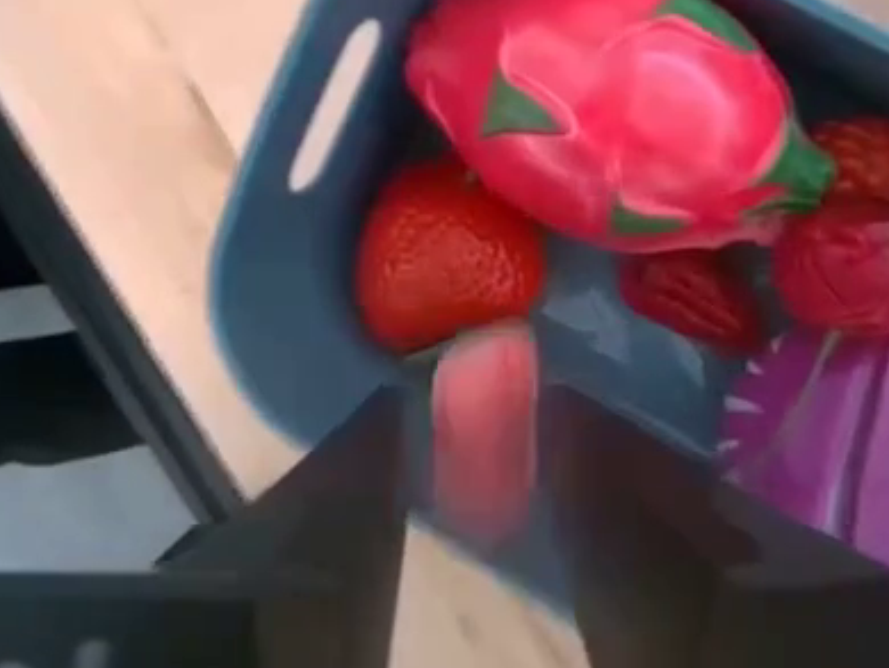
(1) Quick one: tapping the strawberry at <447, 256> to move it nearer the dragon fruit at <614, 94>. left or right side, as seen in the image?
Options: right | left
Solution: left
(2) If this photo were rotated a full 360 degrees, would the dragon fruit at <614, 94> end up to the right or left of the strawberry at <447, 256>?
Options: left | right
Solution: right
